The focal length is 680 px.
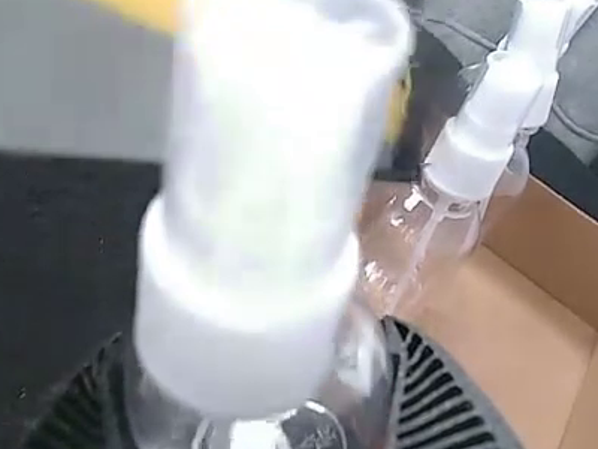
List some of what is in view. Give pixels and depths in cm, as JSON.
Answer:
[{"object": "bottle", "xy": [245, 262], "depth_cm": 8.5}]

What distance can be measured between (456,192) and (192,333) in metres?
0.154

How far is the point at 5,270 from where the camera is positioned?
0.873 feet

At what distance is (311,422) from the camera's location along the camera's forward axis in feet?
0.349

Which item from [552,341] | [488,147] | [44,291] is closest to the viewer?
[488,147]

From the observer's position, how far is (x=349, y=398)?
0.109 metres

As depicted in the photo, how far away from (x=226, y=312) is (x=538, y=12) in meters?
0.197

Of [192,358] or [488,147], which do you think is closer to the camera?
[192,358]

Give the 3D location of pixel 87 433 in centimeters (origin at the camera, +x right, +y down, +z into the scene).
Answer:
(-3.1, 3.0, 9.8)

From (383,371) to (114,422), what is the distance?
44 mm

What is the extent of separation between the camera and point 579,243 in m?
0.347

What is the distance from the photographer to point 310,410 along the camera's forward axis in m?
0.106

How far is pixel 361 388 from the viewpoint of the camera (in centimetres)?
11.0

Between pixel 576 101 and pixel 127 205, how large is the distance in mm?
522

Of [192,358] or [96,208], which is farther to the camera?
[96,208]

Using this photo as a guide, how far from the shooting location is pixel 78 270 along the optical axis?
0.911 feet

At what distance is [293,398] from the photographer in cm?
10.1

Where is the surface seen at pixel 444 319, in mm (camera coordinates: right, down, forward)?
(70, 46, 329)
